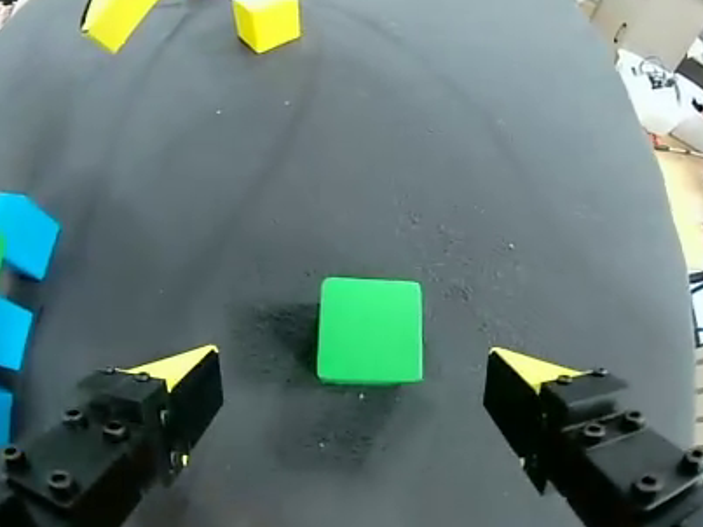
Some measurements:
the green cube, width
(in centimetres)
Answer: approx. 3 centimetres
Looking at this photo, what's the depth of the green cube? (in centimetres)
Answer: approx. 11 centimetres
